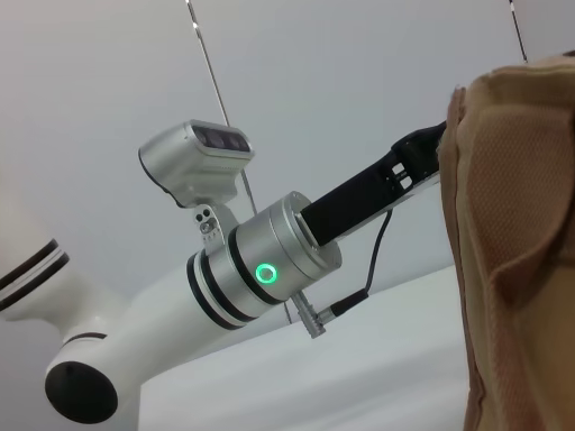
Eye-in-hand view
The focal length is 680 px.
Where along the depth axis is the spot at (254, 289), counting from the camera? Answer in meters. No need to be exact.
Measured from the camera, the spot at (254, 289) is 0.49 meters away.
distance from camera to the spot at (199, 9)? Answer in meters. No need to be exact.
From where the picture was taken, the spot at (199, 9) is about 0.84 meters away.
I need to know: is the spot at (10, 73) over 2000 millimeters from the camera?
No.
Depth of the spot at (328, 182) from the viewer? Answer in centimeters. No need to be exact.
The distance from the camera to the spot at (328, 182) is 89 centimeters.
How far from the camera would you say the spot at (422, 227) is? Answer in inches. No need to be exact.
The camera is separated from the spot at (422, 227) by 36 inches.
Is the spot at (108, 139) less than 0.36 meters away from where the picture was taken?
No.
